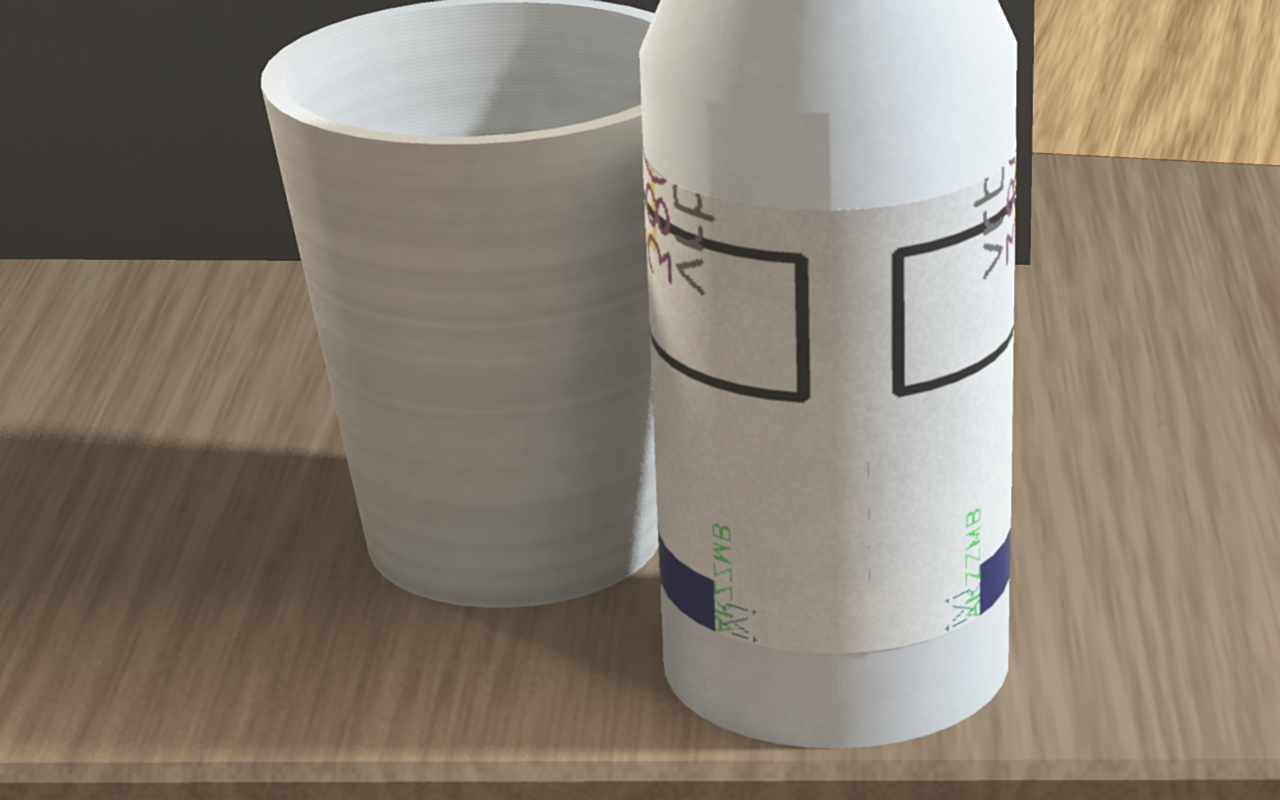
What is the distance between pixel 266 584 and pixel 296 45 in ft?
0.269

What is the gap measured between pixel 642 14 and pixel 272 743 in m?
0.125

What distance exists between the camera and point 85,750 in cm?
43.7

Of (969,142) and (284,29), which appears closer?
(969,142)

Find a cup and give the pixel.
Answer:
(481, 286)

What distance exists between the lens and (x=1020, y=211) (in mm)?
577

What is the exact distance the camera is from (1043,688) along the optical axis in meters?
0.442

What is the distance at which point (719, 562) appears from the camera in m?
0.424

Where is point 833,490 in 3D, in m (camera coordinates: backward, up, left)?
(-0.413, -0.012, -0.025)

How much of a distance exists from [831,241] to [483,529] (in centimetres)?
8.9

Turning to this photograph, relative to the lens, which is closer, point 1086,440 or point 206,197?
point 1086,440

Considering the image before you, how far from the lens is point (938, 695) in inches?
16.95

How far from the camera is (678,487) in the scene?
427 mm

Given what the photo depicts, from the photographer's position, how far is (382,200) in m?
0.436

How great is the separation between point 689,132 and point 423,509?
89mm

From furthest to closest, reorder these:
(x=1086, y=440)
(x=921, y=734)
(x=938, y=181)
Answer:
(x=1086, y=440)
(x=921, y=734)
(x=938, y=181)

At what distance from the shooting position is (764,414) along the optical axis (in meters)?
0.411

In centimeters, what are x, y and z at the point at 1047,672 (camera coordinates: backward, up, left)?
(-44.6, -3.9, -5.8)
